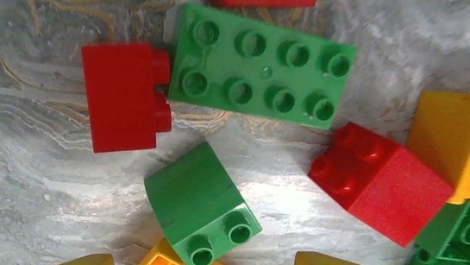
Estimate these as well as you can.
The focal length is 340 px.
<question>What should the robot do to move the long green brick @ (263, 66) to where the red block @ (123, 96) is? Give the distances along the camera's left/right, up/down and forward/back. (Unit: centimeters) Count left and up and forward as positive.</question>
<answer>[4.4, -1.2, -1.7]</answer>
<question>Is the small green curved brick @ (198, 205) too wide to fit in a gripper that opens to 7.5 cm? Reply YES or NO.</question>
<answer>NO</answer>
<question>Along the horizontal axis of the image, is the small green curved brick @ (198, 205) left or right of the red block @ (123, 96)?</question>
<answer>right</answer>
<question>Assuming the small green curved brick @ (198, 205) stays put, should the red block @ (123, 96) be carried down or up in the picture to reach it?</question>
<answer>down</answer>
